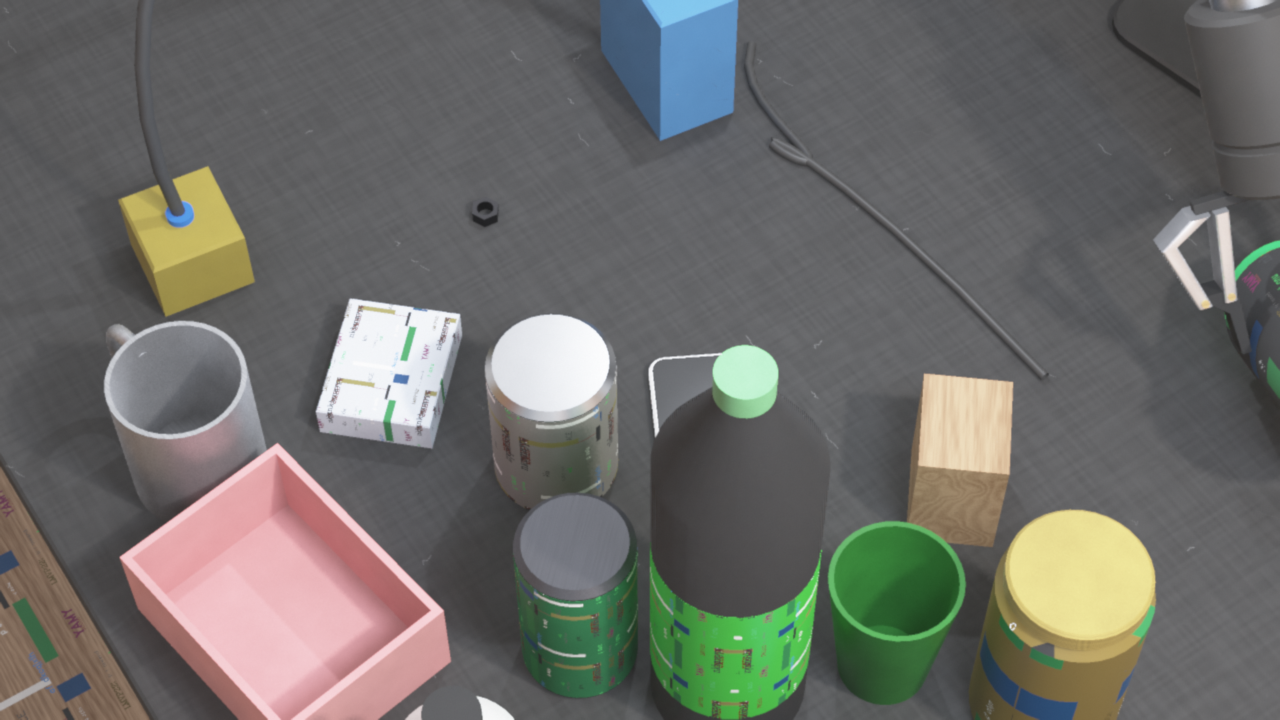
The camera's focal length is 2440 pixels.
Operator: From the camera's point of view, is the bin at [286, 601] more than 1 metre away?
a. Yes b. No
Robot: a
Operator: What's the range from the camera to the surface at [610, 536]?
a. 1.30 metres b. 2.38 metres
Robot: a
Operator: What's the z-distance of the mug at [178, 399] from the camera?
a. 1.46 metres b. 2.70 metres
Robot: a
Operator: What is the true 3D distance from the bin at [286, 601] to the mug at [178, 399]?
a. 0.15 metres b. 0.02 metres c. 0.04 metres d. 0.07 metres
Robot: a
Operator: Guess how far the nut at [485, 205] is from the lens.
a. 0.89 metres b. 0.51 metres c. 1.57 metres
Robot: c
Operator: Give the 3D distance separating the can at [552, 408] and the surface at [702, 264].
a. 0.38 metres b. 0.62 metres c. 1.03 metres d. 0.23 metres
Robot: d
